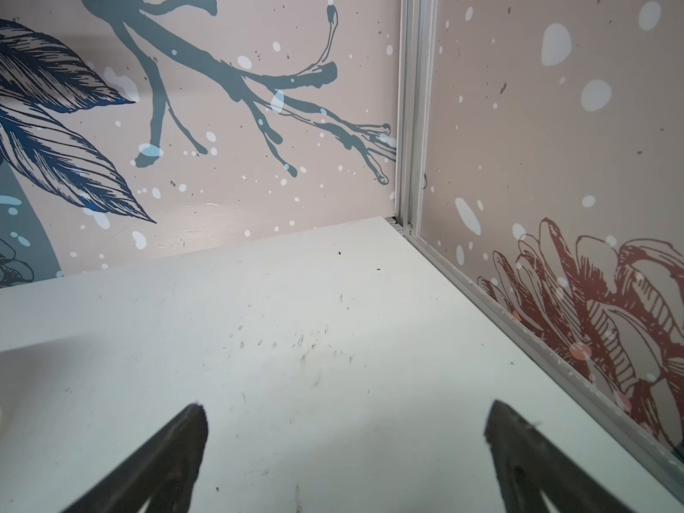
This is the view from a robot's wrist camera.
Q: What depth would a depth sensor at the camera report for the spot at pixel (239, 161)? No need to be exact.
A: About 19 inches
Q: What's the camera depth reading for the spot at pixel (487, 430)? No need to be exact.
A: About 4 inches
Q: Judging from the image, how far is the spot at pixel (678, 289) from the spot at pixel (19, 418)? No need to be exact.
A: About 21 inches
